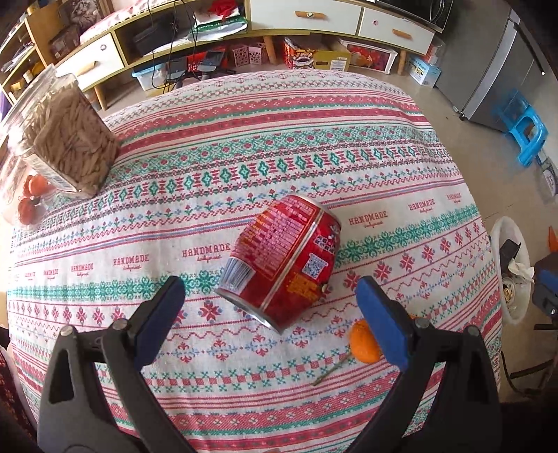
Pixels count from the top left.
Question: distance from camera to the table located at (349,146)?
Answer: 0.203 meters

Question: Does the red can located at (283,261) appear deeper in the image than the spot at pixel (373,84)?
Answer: no

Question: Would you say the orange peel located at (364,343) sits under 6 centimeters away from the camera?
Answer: no

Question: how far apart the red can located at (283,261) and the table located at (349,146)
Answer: 0.146 meters

